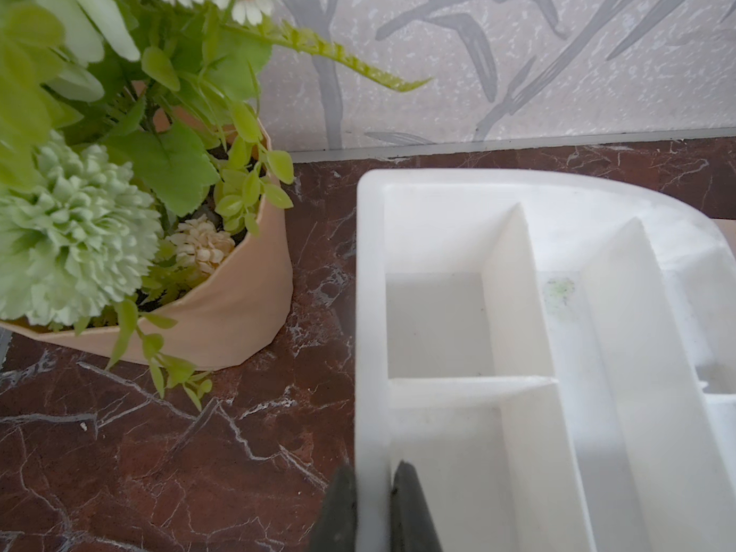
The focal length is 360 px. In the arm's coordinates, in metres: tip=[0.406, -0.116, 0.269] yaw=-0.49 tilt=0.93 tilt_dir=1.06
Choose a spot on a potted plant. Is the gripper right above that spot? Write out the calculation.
Potted plant: pixel (222, 306)
Going straight down, the gripper lands at: (376, 483)
Offset right in the picture ≈ -0.097 m
Offset up in the picture ≈ 0.092 m
Picture right, in the arm's axes = (cos(yaw), sin(yaw)) = (cos(-0.49), sin(-0.49)) = (0.882, -0.471)
Picture up, in the arm's axes = (-sin(yaw), cos(yaw)) = (0.471, 0.882)
Move = offset right · picture right + offset up · picture up = -0.097 · (0.882, -0.471) + 0.092 · (0.471, 0.882) = (-0.042, 0.127) m
New position = tip + move = (0.406, -0.116) + (-0.042, 0.127) = (0.364, 0.011) m
Distance to move = √((-0.042)² + 0.127²) = 0.134 m
Lined up (within 0.02 m)? 0.134 ≥ 0.02, so no
